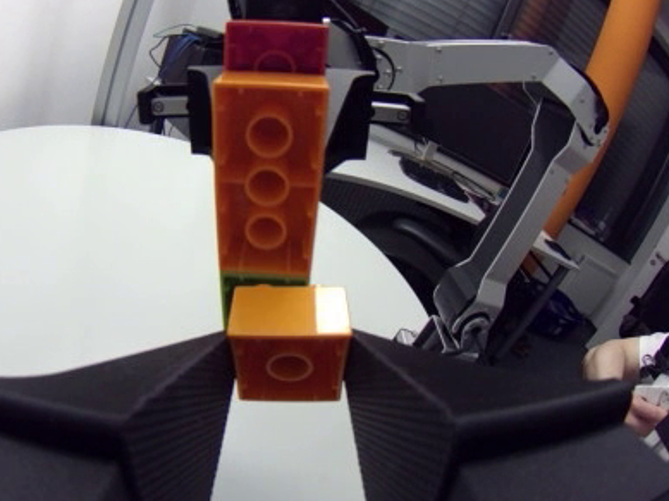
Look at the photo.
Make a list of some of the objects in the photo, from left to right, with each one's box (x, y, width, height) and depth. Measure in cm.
green toy brick: [220, 272, 88, 53], 12.3 cm
black office chair: [322, 177, 154, 136], 102.7 cm
white desk: [328, 138, 250, 132], 143.0 cm
black keyboard: [399, 157, 71, 46], 154.2 cm

